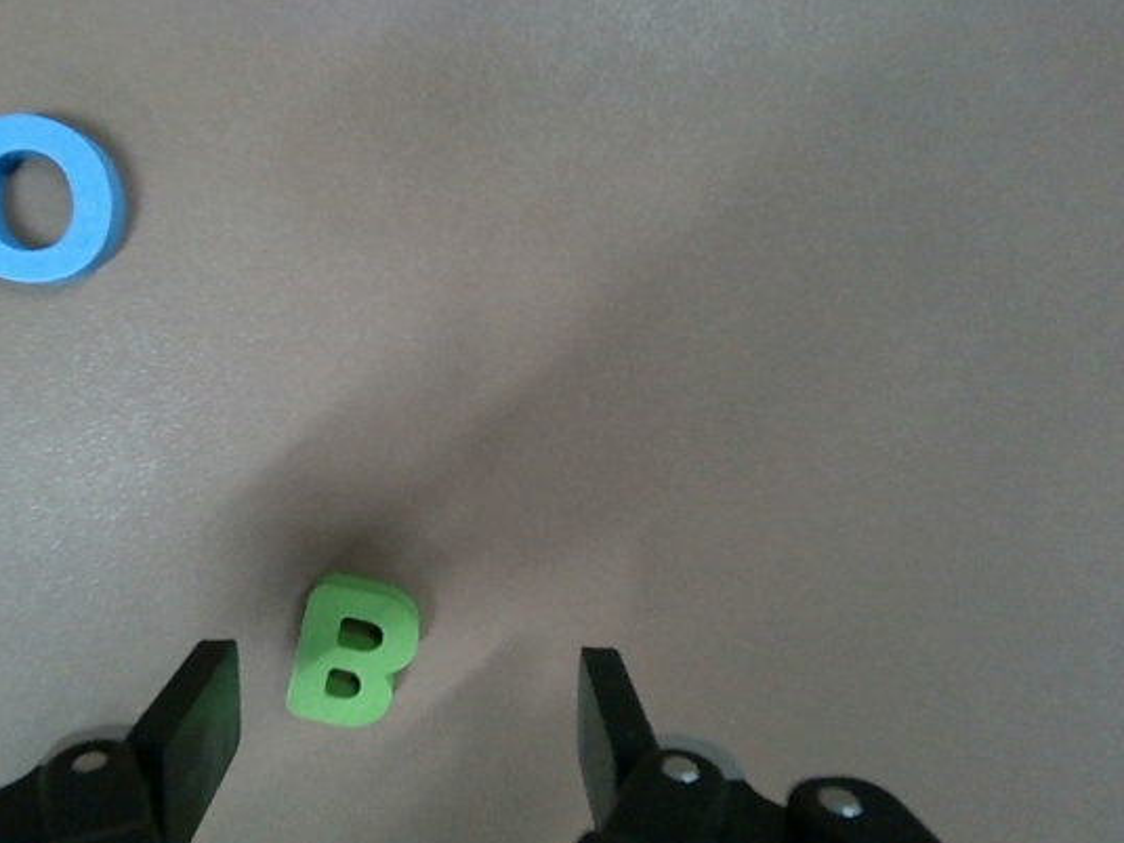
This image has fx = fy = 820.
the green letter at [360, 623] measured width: 2.3 cm
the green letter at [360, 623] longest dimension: 3.2 cm
